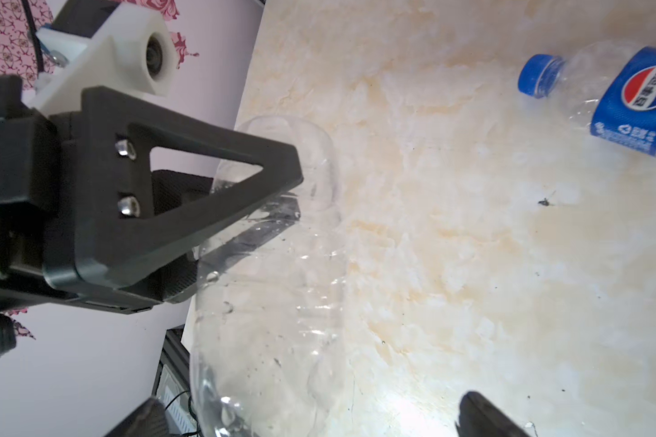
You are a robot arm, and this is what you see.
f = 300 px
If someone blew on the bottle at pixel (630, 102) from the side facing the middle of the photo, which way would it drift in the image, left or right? right
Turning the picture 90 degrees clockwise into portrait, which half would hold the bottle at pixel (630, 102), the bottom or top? bottom
